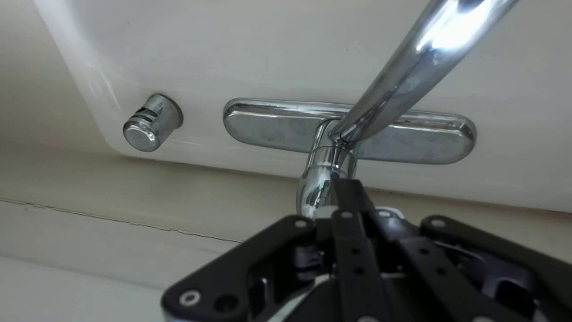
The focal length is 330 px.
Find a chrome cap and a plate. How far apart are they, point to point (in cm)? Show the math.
Chrome cap: pixel (152, 123), depth ≈ 36.1 cm
Plate: pixel (268, 130), depth ≈ 36.7 cm
Offset in the image plane ≈ 12.8 cm
Depth offset = 36.7 - 36.1 = 0.6 cm
Distance = √(offset in the image plane² + depth offset²) = √(12.8² + 0.6²) = 12.8 cm
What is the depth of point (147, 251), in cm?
38.8
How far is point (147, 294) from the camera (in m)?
0.351
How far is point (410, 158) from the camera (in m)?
0.338
